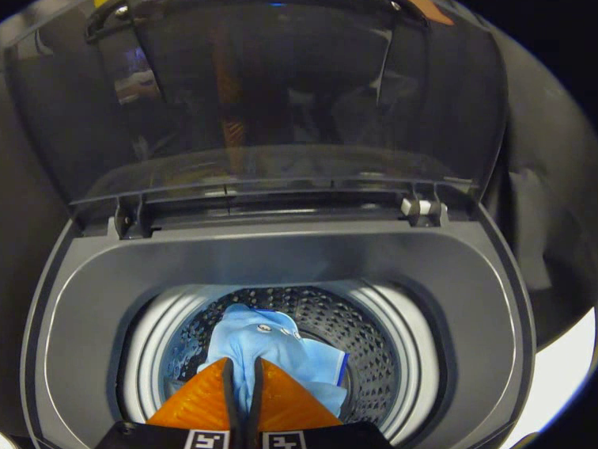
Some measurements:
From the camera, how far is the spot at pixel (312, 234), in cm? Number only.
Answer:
15.2
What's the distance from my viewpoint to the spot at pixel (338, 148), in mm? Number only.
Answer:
191
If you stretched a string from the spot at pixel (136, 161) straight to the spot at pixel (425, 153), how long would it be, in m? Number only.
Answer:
0.237
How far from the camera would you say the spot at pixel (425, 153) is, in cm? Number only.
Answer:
19.5
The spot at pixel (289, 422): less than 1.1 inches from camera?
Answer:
no
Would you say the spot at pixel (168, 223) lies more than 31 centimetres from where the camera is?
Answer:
no
